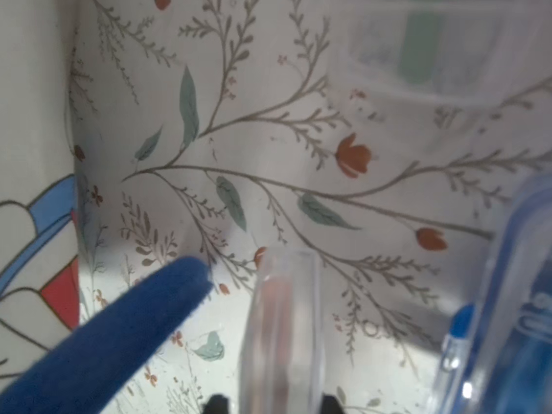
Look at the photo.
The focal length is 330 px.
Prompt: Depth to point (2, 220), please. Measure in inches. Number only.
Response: 5.1

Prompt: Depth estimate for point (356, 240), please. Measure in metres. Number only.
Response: 0.106

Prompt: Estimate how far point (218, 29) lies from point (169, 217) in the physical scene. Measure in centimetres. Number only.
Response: 8.1

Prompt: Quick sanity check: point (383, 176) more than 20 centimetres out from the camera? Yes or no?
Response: No.

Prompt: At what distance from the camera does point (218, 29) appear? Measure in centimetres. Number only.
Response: 12.0

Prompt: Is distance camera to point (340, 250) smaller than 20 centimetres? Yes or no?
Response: Yes.

